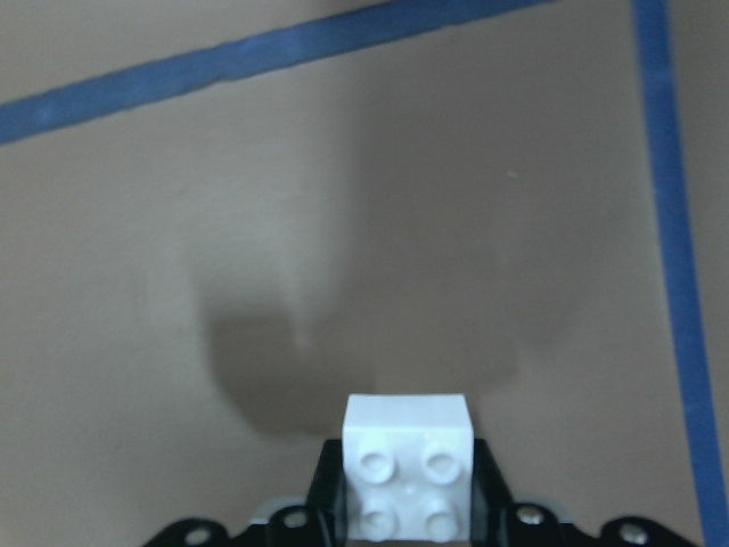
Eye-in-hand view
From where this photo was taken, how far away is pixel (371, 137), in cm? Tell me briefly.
Pixel (371, 137) appears at a camera distance of 15.7 centimeters.
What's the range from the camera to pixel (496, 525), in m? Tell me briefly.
From the viewpoint of this photo, pixel (496, 525) is 0.117 meters away.
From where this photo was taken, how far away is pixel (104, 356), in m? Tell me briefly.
From the viewpoint of this photo, pixel (104, 356) is 0.165 meters away.
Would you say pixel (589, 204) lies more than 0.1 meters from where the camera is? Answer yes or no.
yes
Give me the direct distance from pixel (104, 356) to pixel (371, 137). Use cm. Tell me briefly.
Pixel (104, 356) and pixel (371, 137) are 10.7 centimeters apart.
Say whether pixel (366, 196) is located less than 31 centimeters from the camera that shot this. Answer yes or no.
yes
